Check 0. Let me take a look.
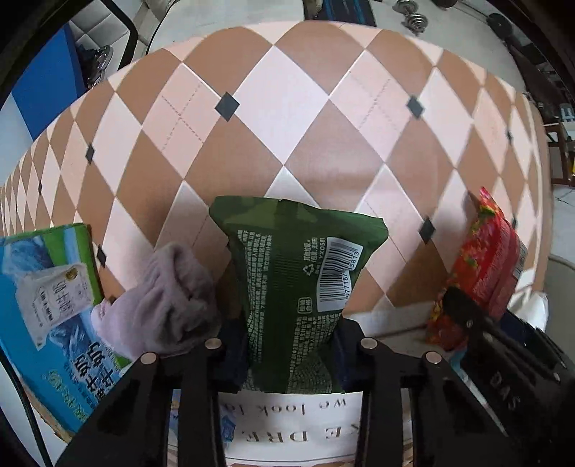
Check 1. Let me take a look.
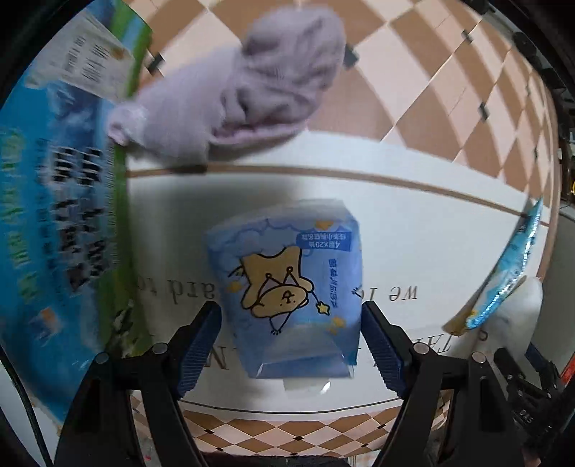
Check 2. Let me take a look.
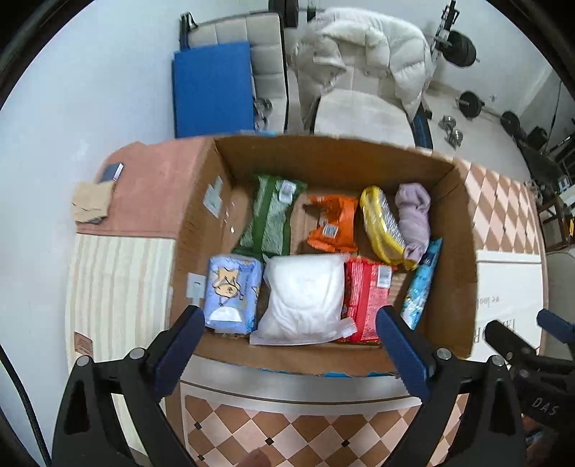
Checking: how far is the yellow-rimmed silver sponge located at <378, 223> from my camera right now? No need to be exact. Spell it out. Twenty-seven centimetres
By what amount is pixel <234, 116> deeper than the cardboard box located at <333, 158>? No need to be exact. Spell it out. Thirty-nine centimetres
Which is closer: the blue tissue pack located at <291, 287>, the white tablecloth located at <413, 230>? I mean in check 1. The blue tissue pack
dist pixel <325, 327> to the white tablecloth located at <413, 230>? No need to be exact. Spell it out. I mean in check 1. Eight centimetres
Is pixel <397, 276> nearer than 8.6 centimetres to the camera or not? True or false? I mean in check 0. False
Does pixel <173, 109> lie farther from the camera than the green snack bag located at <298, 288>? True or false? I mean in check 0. True
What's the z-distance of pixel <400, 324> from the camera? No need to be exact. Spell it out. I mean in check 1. Fourteen centimetres
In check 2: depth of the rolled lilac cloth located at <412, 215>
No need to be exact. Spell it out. Twenty-seven centimetres
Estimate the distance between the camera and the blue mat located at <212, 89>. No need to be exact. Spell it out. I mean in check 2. Sixty-one centimetres
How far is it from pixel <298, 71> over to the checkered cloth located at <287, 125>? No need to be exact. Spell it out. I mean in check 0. Four centimetres
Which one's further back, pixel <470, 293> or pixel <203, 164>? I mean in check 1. Pixel <470, 293>
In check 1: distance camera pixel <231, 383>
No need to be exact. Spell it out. Fifteen centimetres
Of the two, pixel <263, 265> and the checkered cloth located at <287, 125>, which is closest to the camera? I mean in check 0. Pixel <263, 265>
